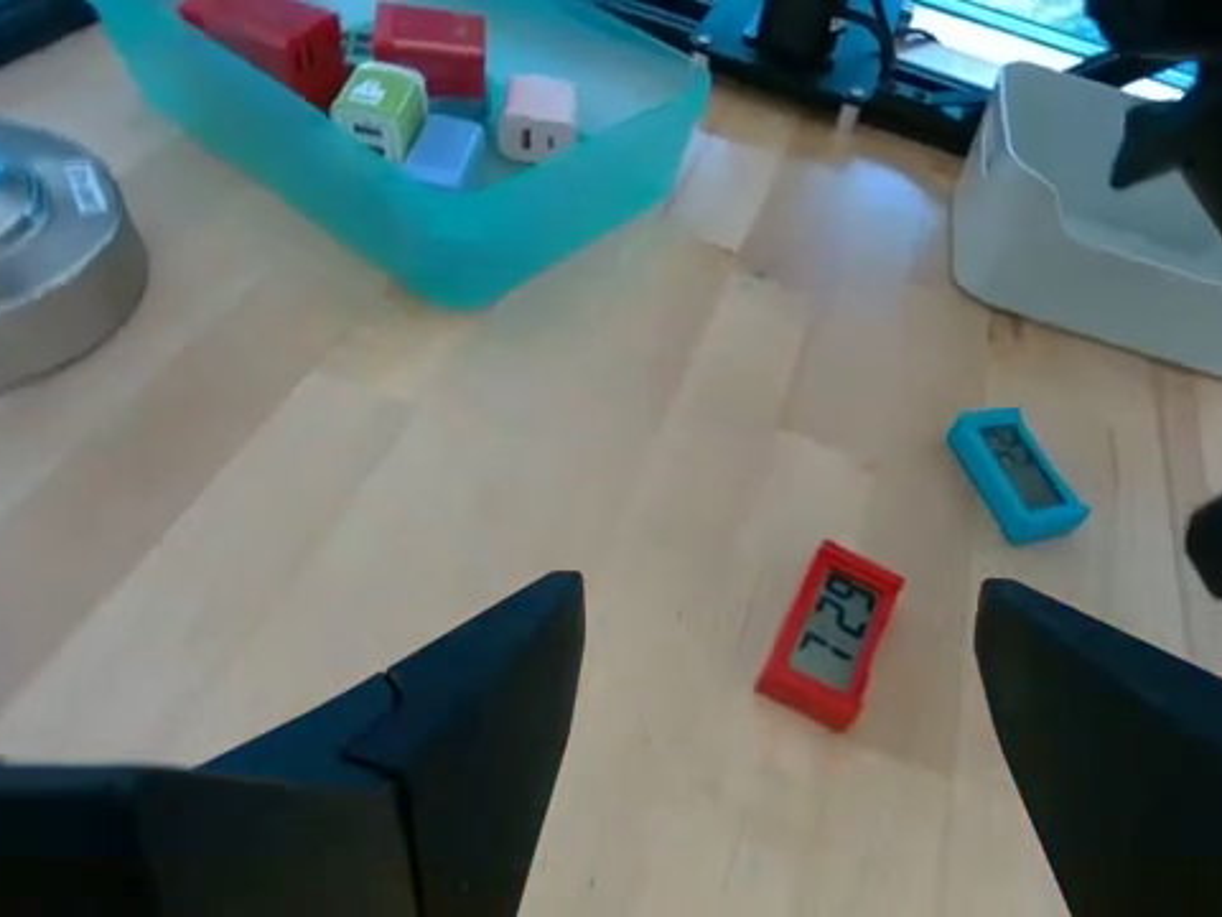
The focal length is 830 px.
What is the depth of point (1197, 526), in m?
0.231
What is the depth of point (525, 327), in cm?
37.6
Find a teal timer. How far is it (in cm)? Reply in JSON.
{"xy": [1011, 475], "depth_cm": 36.1}
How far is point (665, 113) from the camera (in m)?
0.403
